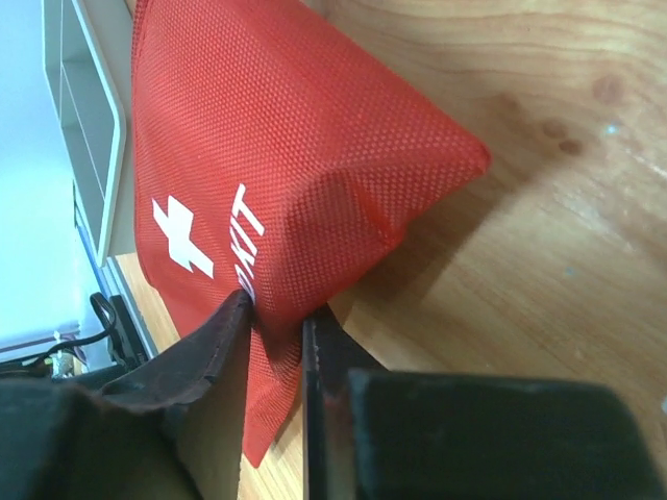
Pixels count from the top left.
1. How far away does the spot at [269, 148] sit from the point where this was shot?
97 millimeters
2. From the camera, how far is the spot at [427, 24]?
112 millimeters
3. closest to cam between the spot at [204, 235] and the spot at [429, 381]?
the spot at [429, 381]
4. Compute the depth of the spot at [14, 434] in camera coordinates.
30 millimeters
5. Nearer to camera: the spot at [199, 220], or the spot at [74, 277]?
the spot at [199, 220]
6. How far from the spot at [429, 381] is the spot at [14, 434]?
31 millimeters
